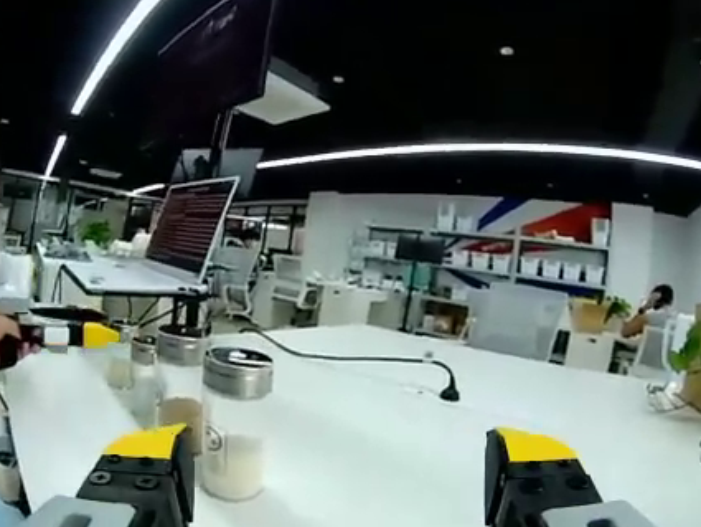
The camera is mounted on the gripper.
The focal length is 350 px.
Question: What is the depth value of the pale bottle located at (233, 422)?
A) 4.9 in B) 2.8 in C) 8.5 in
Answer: C

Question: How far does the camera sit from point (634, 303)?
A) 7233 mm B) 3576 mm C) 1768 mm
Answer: B

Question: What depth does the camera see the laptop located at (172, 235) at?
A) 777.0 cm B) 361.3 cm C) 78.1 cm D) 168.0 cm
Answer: C

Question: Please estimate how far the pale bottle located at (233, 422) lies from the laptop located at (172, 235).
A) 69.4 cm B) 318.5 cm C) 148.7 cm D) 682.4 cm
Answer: A

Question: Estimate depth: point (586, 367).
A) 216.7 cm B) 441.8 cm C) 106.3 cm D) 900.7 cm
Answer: A

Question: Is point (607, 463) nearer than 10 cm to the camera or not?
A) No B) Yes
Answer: A

